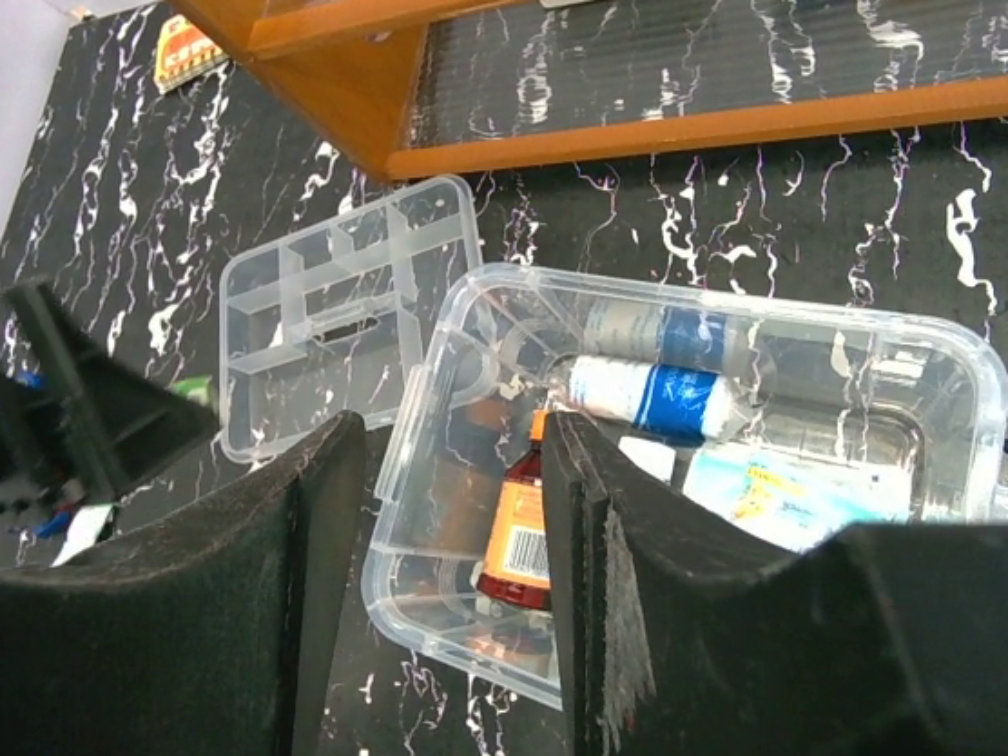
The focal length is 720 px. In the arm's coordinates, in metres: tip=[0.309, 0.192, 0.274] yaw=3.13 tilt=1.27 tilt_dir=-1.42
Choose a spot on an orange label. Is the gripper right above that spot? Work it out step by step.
Orange label: at (517, 541)
Where the gripper would land: (685, 529)
Error right in the picture: about -0.075 m
Error up in the picture: about -0.006 m
Picture right, in the arm's axes = (cos(yaw), sin(yaw)) = (cos(3.13), sin(3.13)) = (-1.000, 0.012)
Picture up, in the arm's axes = (-sin(yaw), cos(yaw)) = (-0.012, -1.000)
Move = error right * picture right + error up * picture up = -0.075 * (-1.000, 0.012) + (-0.006) * (-0.012, -1.000) = (0.075, 0.005) m
Goal = tip + move = (0.309, 0.192) + (0.075, 0.005) = (0.384, 0.197) m
Length of the move = sqrt(0.075^2 + 0.005^2) = 0.075 m
Lined up (within 0.02 m)? 0.075 >= 0.02, so no
